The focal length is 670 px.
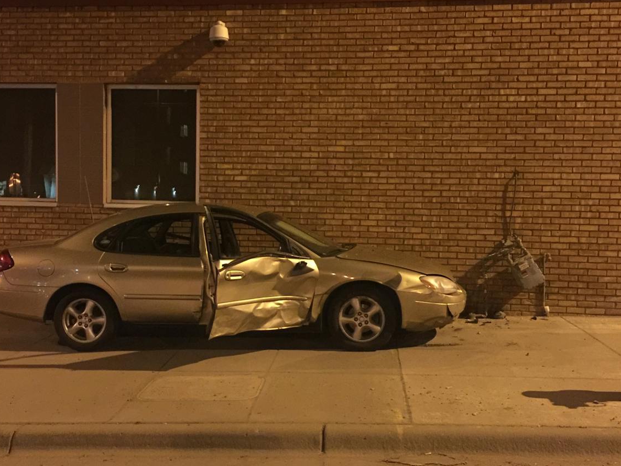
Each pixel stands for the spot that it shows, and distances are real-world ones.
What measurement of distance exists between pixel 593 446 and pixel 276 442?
2.32 meters

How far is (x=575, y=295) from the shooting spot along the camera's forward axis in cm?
870

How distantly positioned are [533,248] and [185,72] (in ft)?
17.1

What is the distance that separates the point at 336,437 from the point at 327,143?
4.84m

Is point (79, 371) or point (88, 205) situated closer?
point (79, 371)

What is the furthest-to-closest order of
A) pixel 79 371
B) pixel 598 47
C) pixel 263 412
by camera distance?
pixel 598 47
pixel 79 371
pixel 263 412

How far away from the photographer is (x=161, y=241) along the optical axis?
7409mm

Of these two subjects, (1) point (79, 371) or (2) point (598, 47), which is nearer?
(1) point (79, 371)

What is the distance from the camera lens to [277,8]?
29.4 ft

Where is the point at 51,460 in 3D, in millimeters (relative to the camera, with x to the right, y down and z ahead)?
(-1889, 1661, 4847)

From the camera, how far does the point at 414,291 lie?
7.05 m

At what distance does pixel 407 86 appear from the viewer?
29.0 ft

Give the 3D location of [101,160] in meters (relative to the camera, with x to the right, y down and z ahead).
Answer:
(-2.91, -1.01, 9.29)

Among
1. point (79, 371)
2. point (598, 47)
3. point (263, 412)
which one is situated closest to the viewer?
point (263, 412)

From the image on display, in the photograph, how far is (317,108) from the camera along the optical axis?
895 cm

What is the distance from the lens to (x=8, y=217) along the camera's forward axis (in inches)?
370

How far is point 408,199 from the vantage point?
8.91m

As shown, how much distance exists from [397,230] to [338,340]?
228cm

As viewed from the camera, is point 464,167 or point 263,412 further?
point 464,167

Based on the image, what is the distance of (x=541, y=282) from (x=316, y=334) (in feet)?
9.52

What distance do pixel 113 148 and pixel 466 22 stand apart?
5.11m

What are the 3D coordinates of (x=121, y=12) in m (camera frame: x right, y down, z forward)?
(-2.58, -3.00, 9.15)

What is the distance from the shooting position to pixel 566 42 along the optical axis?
28.2 ft
